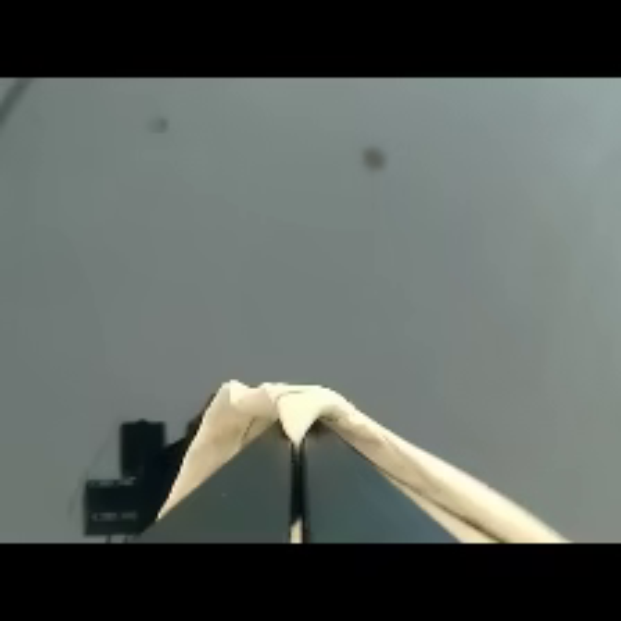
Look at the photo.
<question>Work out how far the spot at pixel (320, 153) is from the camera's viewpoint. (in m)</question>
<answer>0.382 m from the camera.</answer>
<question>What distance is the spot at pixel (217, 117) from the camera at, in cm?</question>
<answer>37.6 cm, roughly.</answer>
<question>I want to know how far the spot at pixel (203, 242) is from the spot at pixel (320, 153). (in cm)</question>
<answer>Around 8.6 cm.</answer>
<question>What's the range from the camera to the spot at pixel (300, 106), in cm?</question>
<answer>The depth is 38.5 cm.</answer>
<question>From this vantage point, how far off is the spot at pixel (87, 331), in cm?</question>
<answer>Depth: 34.2 cm.</answer>
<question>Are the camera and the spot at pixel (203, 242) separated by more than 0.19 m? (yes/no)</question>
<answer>Yes.</answer>
